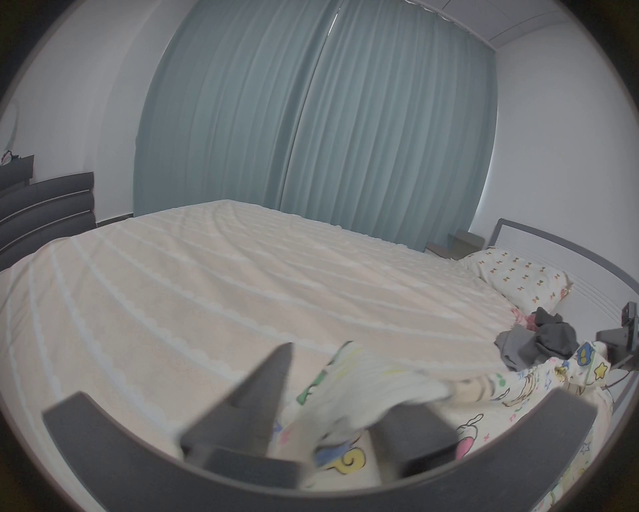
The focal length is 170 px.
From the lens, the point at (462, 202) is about 49 in away.
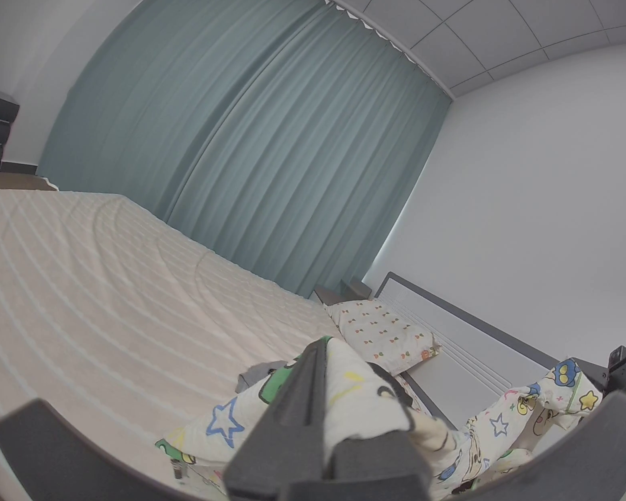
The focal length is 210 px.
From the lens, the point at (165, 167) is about 51 in away.
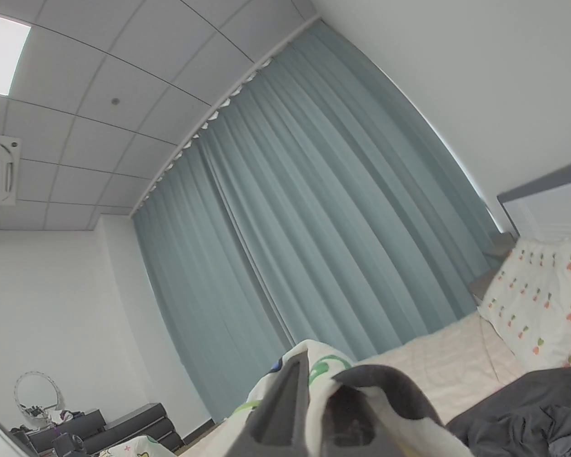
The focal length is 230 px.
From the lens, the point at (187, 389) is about 91 in away.
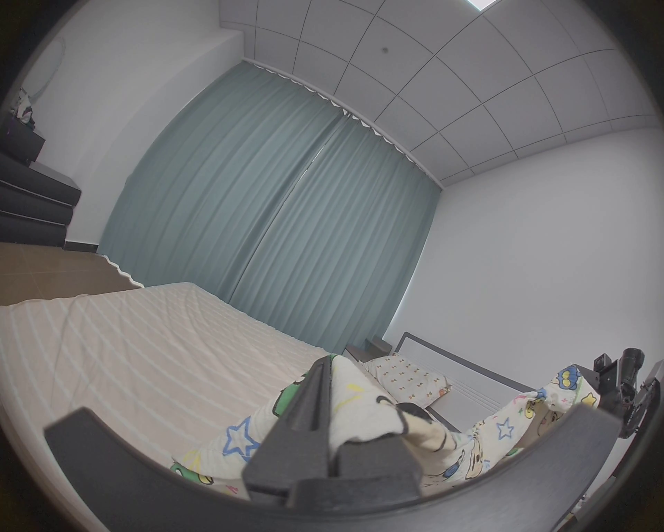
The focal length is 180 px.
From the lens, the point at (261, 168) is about 61 in away.
